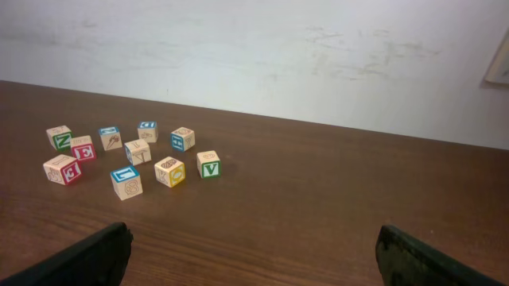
### To start with the rightmost of the two items in the image, which should the arm pick up, the pale block seen at column 170, row 168 or the red-edged cube seen at column 62, row 170?
the pale block

### Which side of the pale block seen at column 170, row 168 is the red-edged cube seen at column 62, row 170 not on, right or left?
right

